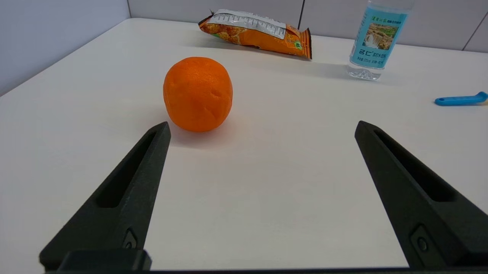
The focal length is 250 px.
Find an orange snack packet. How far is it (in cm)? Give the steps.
Pixel: (246, 29)
Opposite edges: (203, 19), (310, 42)
Apparent size = √((310 - 203)² + (42 - 19)²) = 109 px
Physical size ≈ 21.3 cm
Depth = focal length × physical size / apparent size = 250 × 21.3 / 109 = 48.9 cm
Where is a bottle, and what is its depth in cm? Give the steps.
Pixel: (387, 11)
Opposite edges: (358, 30), (395, 42)
Apparent size = √((395 - 358)² + (42 - 30)²) = 39 px
Physical size ≈ 5.8 cm
Depth = focal length × physical size / apparent size = 250 × 5.8 / 39 = 37.2 cm
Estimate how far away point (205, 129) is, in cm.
26.1
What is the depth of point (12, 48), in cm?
31.8
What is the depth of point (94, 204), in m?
0.072
